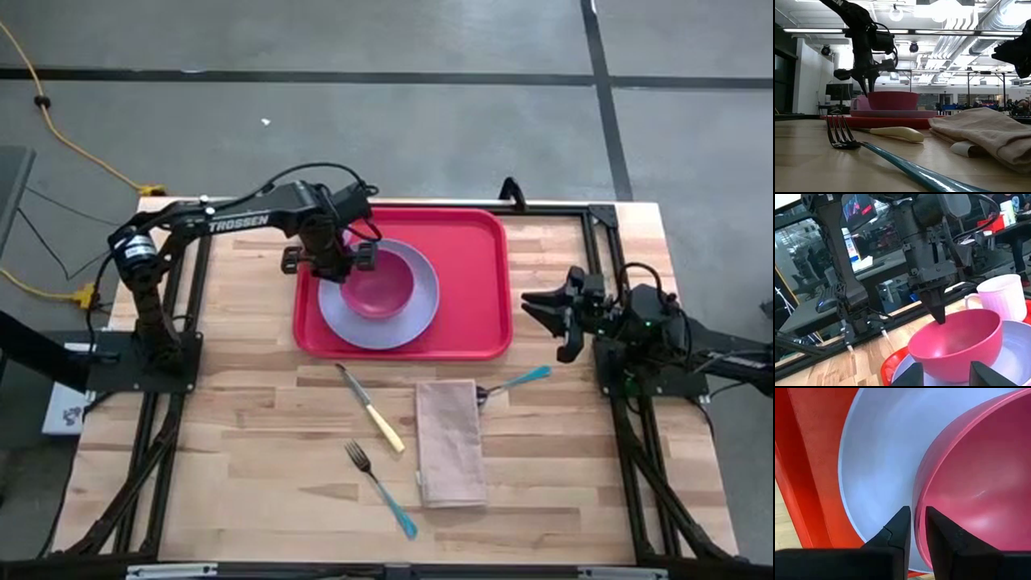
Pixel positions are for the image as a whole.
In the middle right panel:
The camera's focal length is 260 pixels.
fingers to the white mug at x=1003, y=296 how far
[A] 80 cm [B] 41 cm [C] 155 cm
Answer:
B
